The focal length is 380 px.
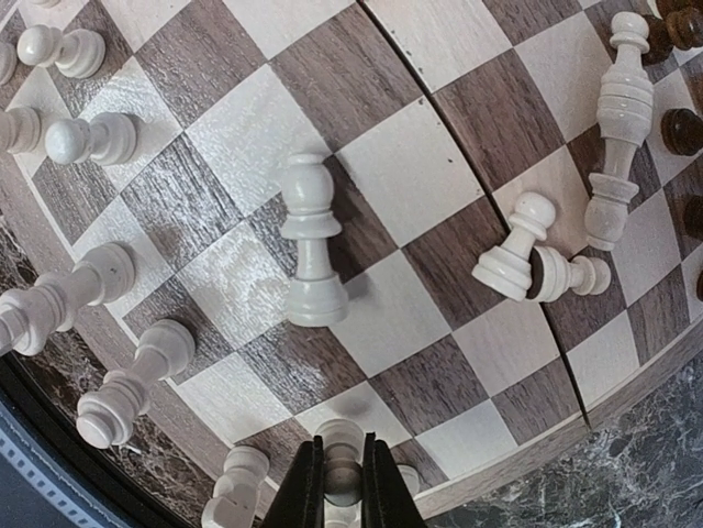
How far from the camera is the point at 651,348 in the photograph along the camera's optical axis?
0.107 m

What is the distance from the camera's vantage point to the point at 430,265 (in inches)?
4.01

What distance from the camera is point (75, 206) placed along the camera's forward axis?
0.335ft

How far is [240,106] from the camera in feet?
0.300

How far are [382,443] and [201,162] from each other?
0.286 feet

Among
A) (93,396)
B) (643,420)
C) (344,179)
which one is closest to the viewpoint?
(93,396)

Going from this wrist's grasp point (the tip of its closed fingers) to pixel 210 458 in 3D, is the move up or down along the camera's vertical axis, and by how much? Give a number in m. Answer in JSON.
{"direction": "down", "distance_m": 0.025}

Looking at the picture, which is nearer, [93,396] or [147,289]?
[93,396]

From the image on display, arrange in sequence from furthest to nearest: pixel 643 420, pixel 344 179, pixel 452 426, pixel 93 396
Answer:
1. pixel 643 420
2. pixel 452 426
3. pixel 344 179
4. pixel 93 396

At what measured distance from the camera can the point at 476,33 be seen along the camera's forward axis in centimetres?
8.2

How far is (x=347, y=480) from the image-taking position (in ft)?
0.242

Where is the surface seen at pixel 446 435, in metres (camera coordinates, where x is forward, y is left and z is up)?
(0.120, -0.037, -0.060)

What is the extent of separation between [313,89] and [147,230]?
2.49 inches

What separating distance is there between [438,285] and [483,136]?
0.140 feet

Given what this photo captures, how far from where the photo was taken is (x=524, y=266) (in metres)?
0.087

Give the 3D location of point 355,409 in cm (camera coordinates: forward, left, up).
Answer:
(11.8, -0.5, -4.8)

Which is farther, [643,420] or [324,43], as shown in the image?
[643,420]

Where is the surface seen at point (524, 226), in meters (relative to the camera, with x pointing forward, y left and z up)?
(0.088, -0.046, 0.010)

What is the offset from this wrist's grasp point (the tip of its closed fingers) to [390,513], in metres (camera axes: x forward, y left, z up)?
(-0.034, -0.009, 0.006)

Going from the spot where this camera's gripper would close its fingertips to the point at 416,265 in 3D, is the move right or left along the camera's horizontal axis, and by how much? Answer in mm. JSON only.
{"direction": "right", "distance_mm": 20}

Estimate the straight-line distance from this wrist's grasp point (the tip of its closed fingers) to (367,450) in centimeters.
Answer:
1.5

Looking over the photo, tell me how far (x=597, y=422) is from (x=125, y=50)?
21.1 centimetres

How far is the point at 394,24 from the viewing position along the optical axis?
0.083 meters

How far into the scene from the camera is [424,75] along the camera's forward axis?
0.087 meters

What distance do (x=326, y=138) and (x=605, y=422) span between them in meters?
0.149
